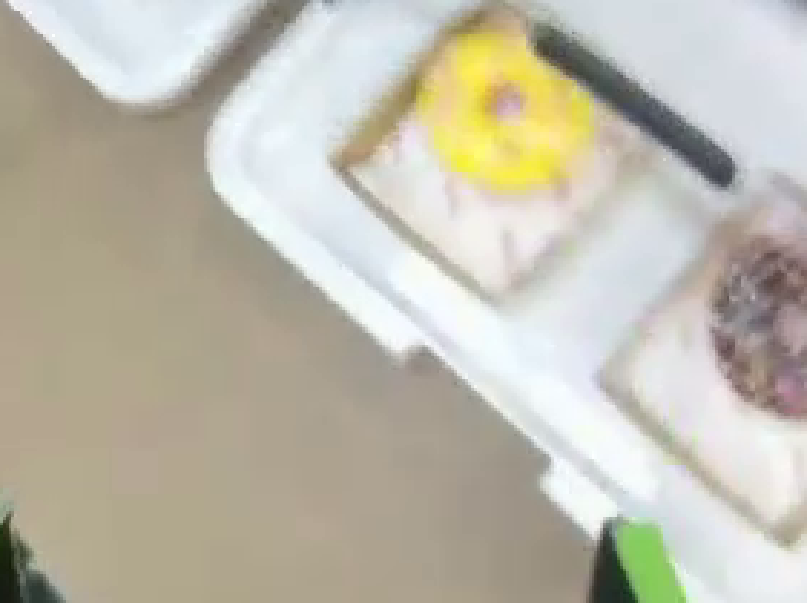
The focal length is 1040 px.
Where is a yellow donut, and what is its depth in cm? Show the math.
Position in the image: (509, 122)
Opposite edges: (439, 55), (566, 176)
Apparent size = sqrt((566 - 439)**2 + (176 - 55)**2) = 175 px
Real size ~ 9.5 cm
Depth = focal length * real size / apparent size = 1040 * 9.5 / 175 = 56.5 cm
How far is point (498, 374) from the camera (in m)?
0.533
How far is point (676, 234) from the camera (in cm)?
51.9
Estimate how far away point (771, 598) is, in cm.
46.8
